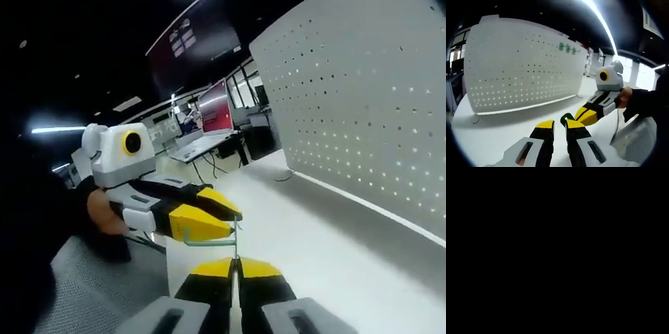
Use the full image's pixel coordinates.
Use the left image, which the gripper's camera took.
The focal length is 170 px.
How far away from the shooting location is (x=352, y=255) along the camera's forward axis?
16.3 cm

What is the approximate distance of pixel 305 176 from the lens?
1.355ft

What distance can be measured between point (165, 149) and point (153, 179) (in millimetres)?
5775

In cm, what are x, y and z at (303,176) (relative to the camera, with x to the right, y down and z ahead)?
(21.2, 2.3, 41.5)

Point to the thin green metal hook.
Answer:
(218, 243)

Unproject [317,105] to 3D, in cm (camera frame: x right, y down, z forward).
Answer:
(17.1, -11.7, 26.8)

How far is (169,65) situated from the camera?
0.750 metres

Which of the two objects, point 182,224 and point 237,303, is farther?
point 237,303

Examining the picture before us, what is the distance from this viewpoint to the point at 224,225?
128mm

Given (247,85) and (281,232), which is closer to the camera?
(281,232)

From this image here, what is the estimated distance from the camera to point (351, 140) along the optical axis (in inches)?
8.82

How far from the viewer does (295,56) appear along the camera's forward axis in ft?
0.822

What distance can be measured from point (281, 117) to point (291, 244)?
0.972 feet

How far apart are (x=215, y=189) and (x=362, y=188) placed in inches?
16.63

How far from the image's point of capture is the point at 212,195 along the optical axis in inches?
6.49

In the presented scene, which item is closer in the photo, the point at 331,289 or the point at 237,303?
the point at 331,289

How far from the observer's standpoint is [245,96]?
524.6 cm

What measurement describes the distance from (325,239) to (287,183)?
218 mm
